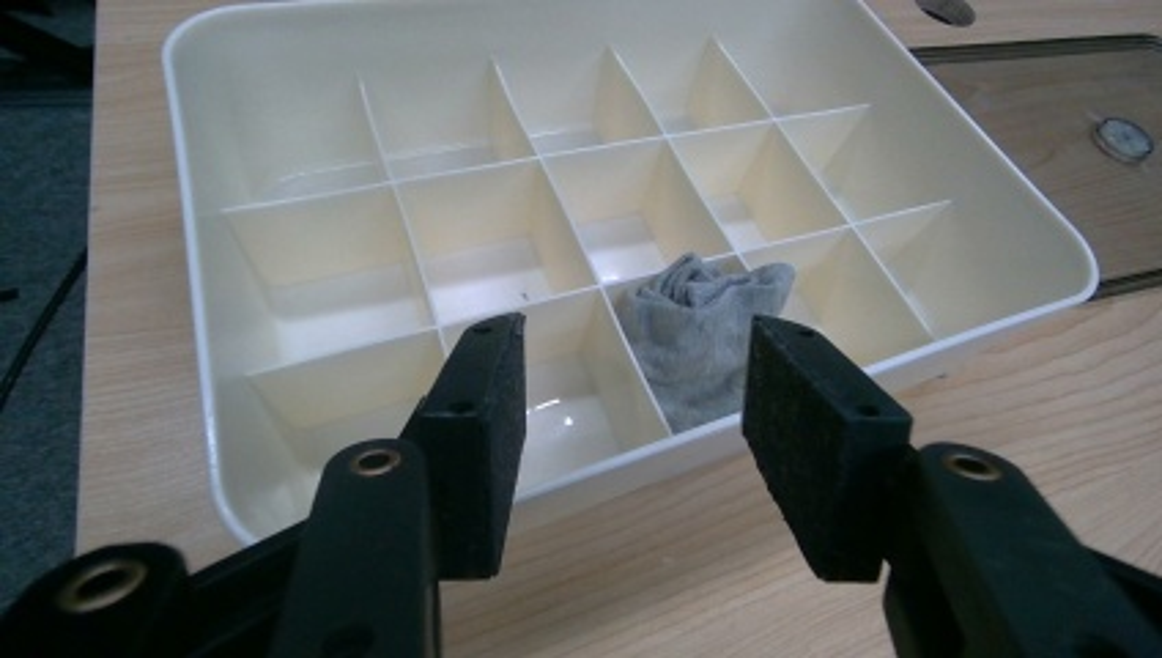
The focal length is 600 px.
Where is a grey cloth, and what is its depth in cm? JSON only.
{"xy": [689, 313], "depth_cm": 18.9}
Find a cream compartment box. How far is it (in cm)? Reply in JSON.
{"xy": [565, 174], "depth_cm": 24.6}
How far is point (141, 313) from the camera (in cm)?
22.6
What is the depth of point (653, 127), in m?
0.26
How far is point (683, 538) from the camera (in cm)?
21.8
